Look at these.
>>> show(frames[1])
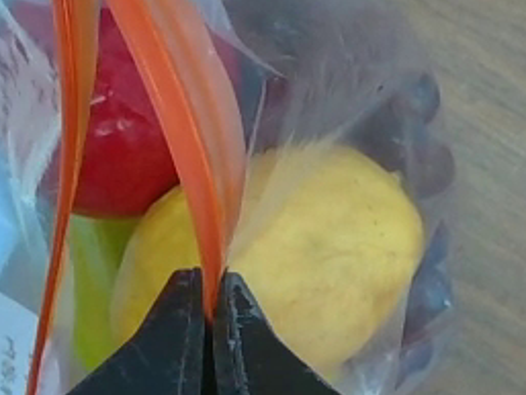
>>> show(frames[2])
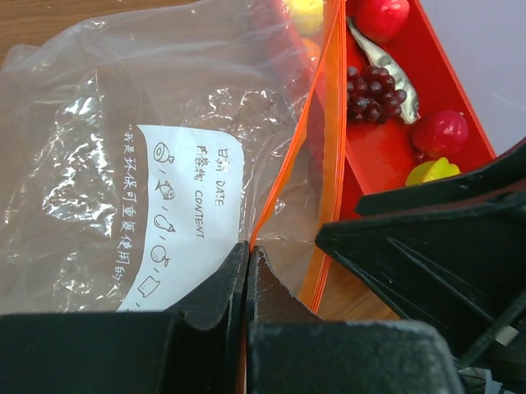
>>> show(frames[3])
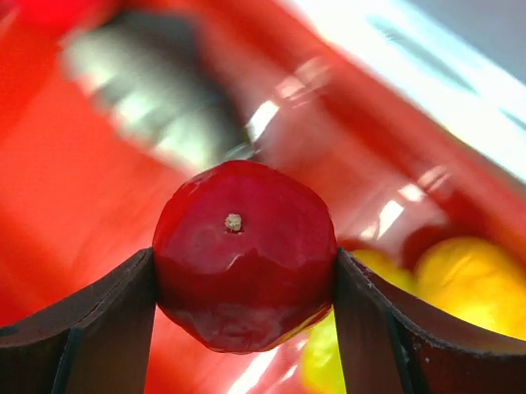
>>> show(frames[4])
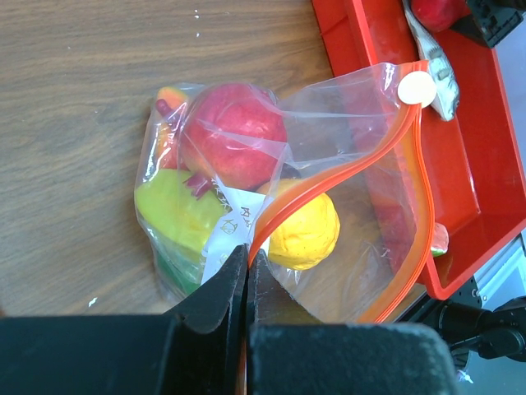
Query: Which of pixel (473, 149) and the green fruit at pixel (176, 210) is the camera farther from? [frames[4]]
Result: pixel (473, 149)
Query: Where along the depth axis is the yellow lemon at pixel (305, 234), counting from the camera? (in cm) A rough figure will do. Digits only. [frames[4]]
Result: 22
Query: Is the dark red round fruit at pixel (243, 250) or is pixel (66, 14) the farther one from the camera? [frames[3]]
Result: pixel (66, 14)
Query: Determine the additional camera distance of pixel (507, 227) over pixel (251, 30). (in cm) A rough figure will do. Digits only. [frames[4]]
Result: 13
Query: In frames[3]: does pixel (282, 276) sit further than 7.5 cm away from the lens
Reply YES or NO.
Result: YES
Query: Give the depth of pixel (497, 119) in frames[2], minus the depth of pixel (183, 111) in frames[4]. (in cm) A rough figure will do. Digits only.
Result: 26
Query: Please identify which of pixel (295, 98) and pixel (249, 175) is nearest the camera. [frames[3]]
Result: pixel (249, 175)
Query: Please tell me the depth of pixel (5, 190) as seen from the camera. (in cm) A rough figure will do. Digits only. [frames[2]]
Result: 27
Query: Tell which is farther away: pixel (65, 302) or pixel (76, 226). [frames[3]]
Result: pixel (76, 226)
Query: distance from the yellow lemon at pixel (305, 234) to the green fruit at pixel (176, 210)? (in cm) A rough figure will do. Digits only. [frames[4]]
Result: 9
